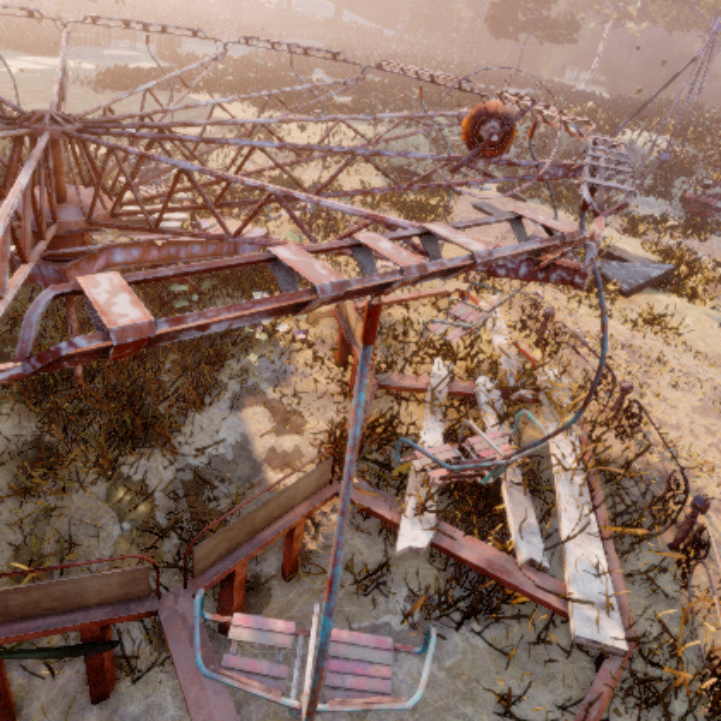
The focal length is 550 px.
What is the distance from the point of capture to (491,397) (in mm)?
6873

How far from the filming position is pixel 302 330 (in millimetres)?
8395

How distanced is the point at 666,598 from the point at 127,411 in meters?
6.00

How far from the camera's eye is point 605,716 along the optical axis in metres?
4.84

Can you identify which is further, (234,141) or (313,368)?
(313,368)

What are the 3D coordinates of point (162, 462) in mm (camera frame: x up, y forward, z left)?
(-1039, 5804, 2084)

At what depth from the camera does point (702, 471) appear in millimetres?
7403

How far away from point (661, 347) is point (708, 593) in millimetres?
5515

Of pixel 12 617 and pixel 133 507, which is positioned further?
pixel 133 507

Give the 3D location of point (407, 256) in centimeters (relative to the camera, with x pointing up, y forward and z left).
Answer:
(31, 160, -14)

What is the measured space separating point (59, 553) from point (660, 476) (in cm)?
694

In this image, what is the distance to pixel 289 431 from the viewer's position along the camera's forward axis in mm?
6943

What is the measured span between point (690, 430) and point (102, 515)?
7749 millimetres

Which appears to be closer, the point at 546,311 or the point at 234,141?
the point at 234,141

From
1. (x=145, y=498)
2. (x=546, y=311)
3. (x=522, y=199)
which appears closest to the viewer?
(x=145, y=498)

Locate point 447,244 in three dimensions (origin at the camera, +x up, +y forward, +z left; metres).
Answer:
(2.82, 13.00, -2.05)

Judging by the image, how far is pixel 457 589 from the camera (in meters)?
5.55

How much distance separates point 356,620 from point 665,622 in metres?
2.93

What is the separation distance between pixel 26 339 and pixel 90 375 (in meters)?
6.21

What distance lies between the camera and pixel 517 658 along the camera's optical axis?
5.08 metres

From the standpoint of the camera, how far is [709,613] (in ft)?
18.8

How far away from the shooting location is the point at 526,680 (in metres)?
4.95

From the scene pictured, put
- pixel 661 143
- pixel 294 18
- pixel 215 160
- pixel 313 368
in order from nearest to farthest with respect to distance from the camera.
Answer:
pixel 313 368, pixel 215 160, pixel 661 143, pixel 294 18
